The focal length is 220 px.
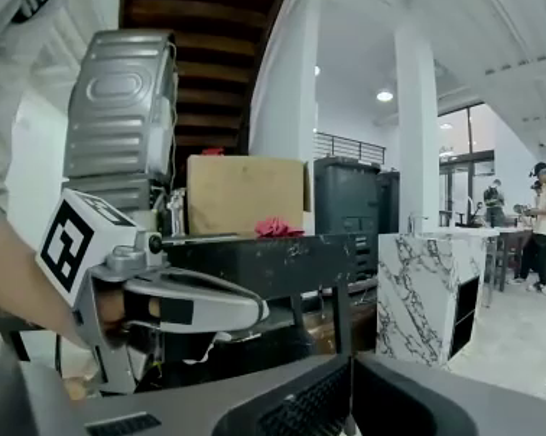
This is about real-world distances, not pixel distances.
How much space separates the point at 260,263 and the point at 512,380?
58.38 inches

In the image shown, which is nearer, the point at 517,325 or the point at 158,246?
the point at 158,246

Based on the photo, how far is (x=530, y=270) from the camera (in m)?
1.573

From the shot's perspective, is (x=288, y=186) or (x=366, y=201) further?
(x=366, y=201)

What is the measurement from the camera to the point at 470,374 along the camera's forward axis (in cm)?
69.9

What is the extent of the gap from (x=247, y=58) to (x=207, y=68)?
1.270ft

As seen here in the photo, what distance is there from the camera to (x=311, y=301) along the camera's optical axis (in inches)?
52.94

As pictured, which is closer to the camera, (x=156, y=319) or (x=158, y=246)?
(x=156, y=319)

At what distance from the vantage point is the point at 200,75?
2.016 metres

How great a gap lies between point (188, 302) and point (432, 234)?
1406 millimetres

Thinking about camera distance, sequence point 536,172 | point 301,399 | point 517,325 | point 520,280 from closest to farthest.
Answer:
point 301,399 → point 517,325 → point 536,172 → point 520,280

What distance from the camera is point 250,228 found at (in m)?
1.076

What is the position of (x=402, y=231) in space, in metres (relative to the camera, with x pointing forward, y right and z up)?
(1.508, 0.997, -0.091)

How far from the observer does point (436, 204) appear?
134.6cm

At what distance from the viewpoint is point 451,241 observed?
27.11 inches

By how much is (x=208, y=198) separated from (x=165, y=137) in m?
0.596

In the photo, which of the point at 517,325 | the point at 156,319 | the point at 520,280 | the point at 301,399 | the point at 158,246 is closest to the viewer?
the point at 301,399

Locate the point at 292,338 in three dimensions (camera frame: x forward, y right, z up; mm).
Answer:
(930, 63, -551)

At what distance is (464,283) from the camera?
0.727 metres

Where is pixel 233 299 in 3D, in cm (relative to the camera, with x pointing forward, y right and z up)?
(16.8, -3.3, -6.1)

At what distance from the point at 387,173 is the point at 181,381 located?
206.2 cm

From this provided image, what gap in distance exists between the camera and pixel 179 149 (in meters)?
2.761

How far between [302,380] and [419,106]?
1.883 meters
